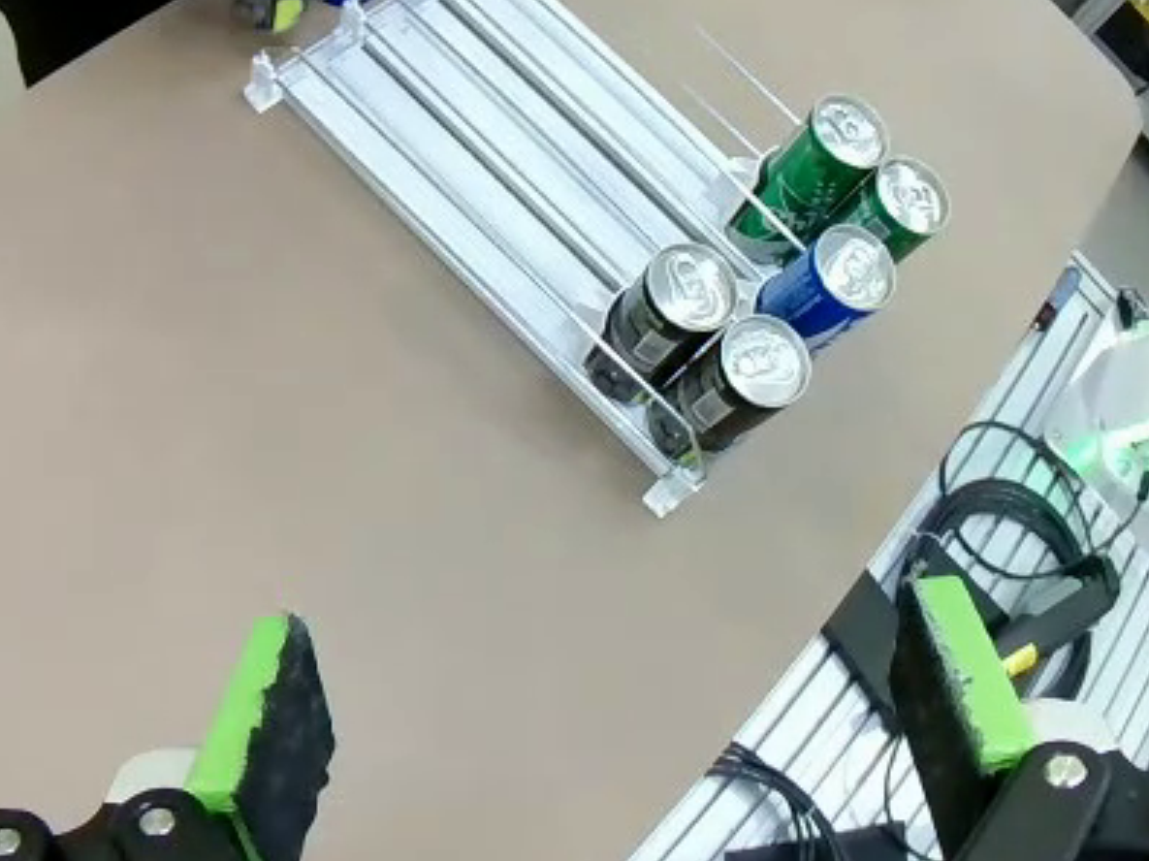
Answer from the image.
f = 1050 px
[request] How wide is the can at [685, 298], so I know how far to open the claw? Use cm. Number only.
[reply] 4.9
